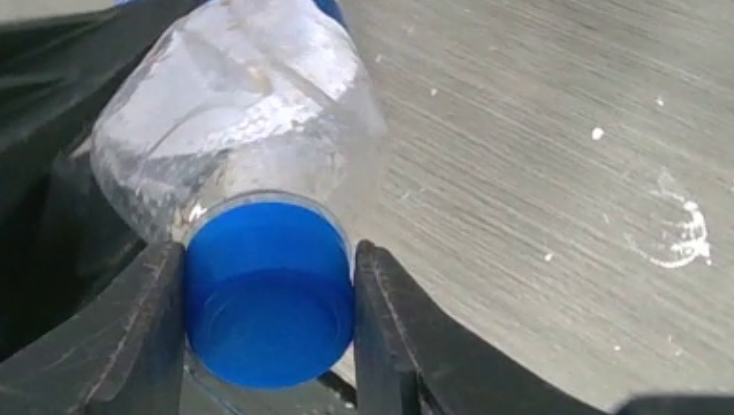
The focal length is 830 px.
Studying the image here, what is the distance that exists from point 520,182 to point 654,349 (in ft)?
0.302

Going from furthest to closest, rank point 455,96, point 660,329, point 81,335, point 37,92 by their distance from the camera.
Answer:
point 455,96
point 660,329
point 37,92
point 81,335

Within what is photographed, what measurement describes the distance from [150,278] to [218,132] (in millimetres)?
51

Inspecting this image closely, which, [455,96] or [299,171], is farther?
[455,96]

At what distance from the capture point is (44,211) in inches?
9.43

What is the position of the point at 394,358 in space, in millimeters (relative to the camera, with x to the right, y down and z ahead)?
(3, 17, 93)

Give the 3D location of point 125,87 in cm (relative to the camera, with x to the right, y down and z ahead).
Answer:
(-5.6, -2.8, 18.4)

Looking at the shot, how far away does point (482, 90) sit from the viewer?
0.393m

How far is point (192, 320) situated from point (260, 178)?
0.112 feet

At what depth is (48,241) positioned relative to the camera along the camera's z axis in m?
0.232

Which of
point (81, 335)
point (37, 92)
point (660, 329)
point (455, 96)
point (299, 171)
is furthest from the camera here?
point (455, 96)

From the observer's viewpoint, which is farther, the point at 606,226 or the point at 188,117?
the point at 606,226

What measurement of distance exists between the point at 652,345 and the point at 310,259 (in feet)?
0.924

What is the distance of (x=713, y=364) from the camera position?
366 millimetres

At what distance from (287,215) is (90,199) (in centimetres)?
11.7

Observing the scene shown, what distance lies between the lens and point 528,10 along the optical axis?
374mm

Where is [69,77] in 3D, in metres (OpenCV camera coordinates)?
(-0.077, -0.033, 0.205)

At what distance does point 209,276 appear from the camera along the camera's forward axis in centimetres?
13.3

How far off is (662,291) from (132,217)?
0.263m

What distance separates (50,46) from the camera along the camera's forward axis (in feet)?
0.721

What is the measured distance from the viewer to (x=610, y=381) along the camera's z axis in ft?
1.282

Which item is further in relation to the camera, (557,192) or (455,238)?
(455,238)

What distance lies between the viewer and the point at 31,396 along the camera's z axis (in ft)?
0.247
